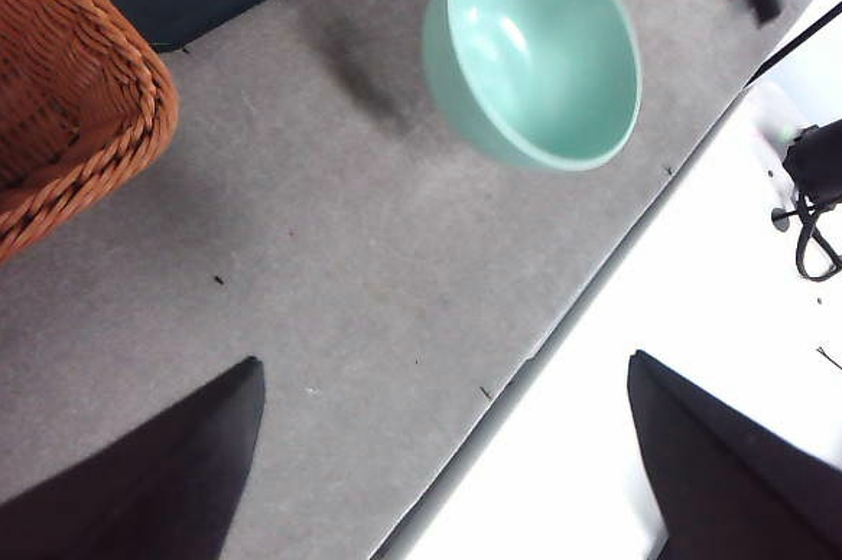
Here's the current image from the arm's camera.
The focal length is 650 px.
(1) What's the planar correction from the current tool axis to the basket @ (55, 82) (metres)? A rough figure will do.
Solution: 0.18 meters left / 0.02 meters up.
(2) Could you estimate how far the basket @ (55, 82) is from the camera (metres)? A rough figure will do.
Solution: 0.30 meters.
